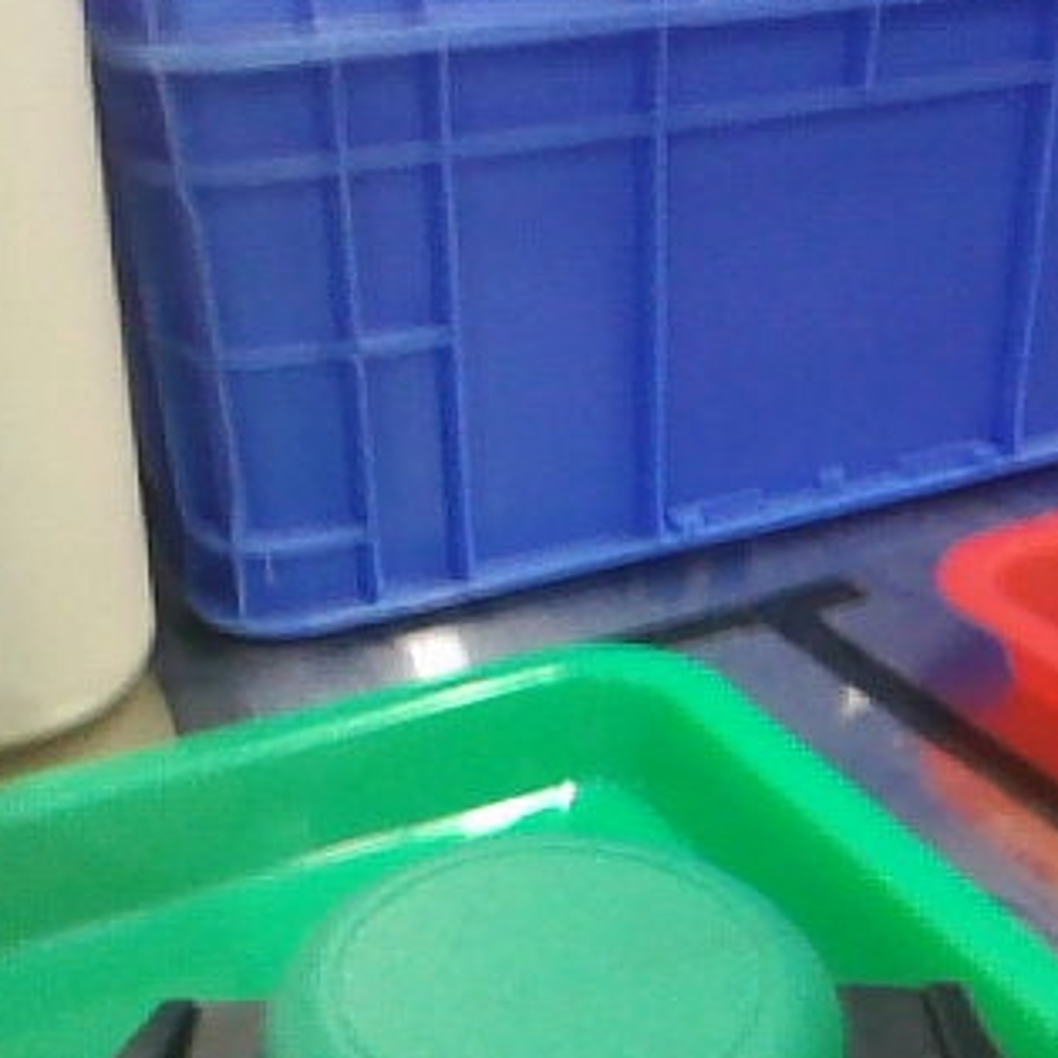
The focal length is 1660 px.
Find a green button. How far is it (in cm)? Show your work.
Location: (547, 1042)
Edges: (267, 1044), (840, 1044)
Size in pixels = 840 − 267 = 573 px
True size ≈ 3.7 cm
Distance = focal length × true size ÷ size in pixels = 1660 × 3.7 ÷ 573 = 10.7 cm
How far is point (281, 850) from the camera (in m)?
0.390
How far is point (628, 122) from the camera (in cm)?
46.2
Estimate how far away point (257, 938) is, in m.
0.368
